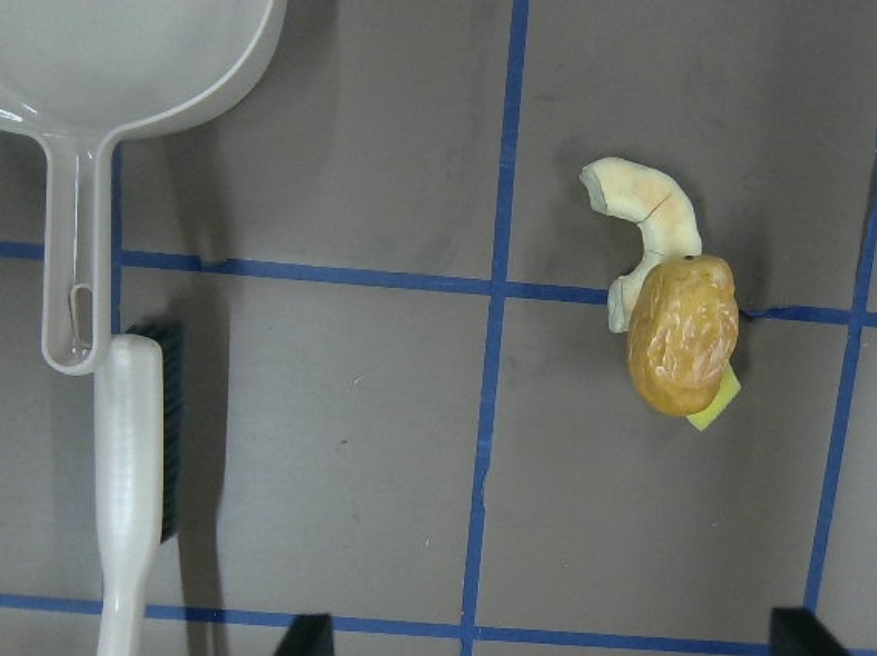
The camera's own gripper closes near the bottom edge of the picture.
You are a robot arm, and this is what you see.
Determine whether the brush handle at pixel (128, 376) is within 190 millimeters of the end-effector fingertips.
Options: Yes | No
No
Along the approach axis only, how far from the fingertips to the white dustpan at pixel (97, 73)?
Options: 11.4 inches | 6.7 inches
11.4 inches
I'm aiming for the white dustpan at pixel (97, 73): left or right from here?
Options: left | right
left
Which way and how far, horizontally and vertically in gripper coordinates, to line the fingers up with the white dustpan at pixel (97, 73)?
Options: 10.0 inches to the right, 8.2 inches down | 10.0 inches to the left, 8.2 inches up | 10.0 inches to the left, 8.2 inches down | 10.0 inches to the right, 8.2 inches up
10.0 inches to the left, 8.2 inches up
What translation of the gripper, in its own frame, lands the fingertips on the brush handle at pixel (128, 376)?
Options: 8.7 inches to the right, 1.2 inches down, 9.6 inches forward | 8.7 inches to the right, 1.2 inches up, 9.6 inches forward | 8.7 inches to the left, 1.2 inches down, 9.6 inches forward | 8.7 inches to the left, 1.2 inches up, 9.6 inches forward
8.7 inches to the left, 1.2 inches up, 9.6 inches forward
